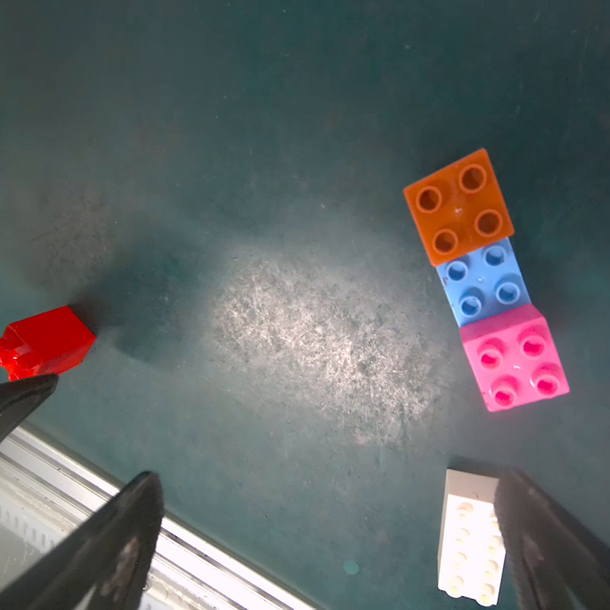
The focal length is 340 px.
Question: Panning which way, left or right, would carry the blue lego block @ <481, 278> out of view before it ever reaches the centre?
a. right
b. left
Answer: b

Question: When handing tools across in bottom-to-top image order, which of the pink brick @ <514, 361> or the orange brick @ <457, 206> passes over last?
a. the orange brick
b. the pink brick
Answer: a

